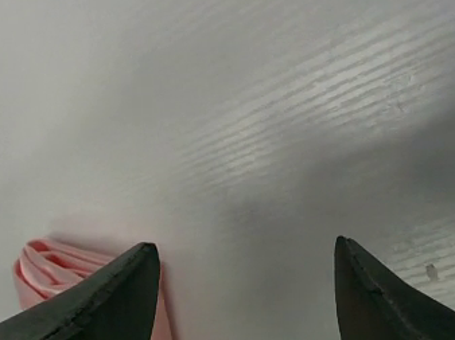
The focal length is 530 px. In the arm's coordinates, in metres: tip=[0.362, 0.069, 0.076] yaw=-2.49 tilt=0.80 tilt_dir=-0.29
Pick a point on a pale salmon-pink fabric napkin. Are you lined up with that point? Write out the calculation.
Pale salmon-pink fabric napkin: pixel (50, 268)
Going straight down, the gripper lands at: (321, 208)
Error right in the picture ~ -0.128 m
Error up in the picture ~ -0.043 m
Picture right, in the arm's axes = (cos(yaw), sin(yaw)) = (cos(-2.49), sin(-2.49)) = (-0.795, -0.606)
Picture up, in the arm's axes = (-sin(yaw), cos(yaw)) = (0.606, -0.795)
Move = error right * picture right + error up * picture up = -0.128 * (-0.795, -0.606) + (-0.043) * (0.606, -0.795) = (0.076, 0.112) m
Target = tip + move = (0.362, 0.069) + (0.076, 0.112) = (0.438, 0.181) m
Distance to move = sqrt(0.076**2 + 0.112**2) = 0.135 m
Lined up (within 0.02 m)? 0.135 >= 0.02, so no
